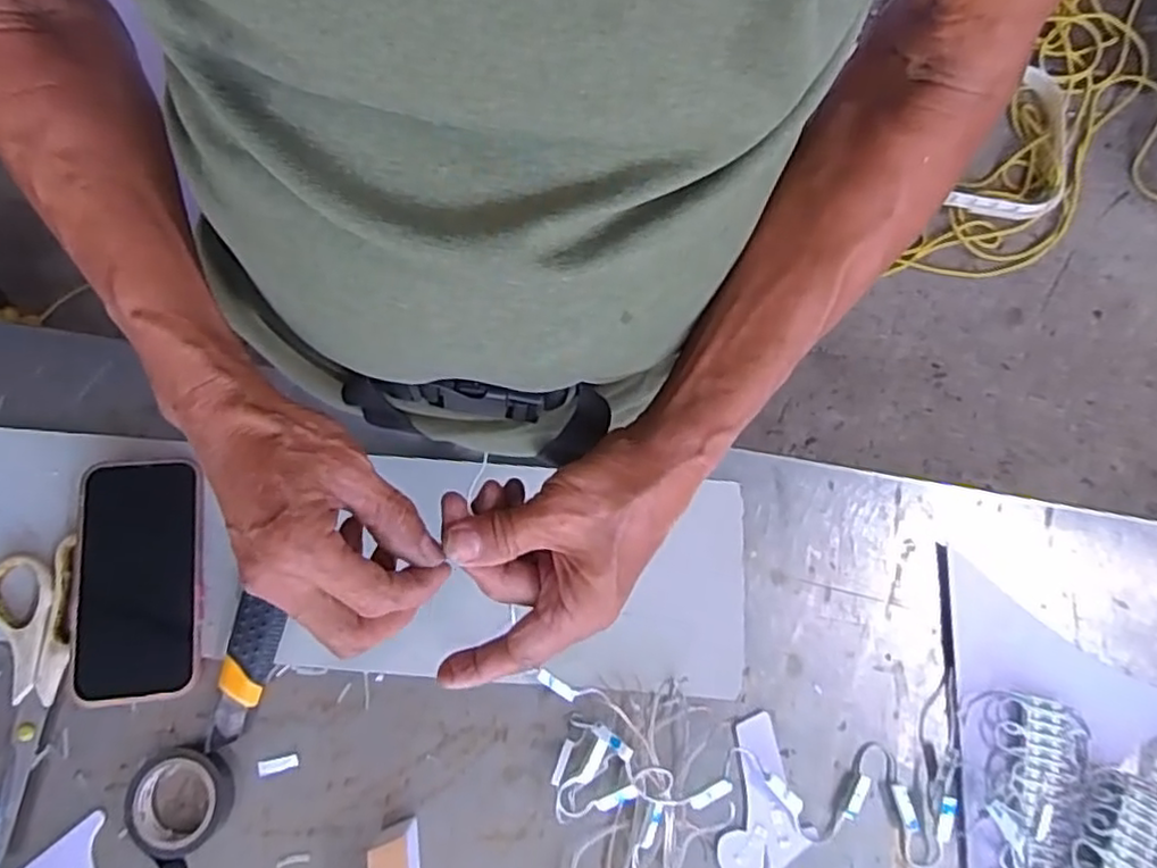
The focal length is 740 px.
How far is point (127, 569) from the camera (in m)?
0.468
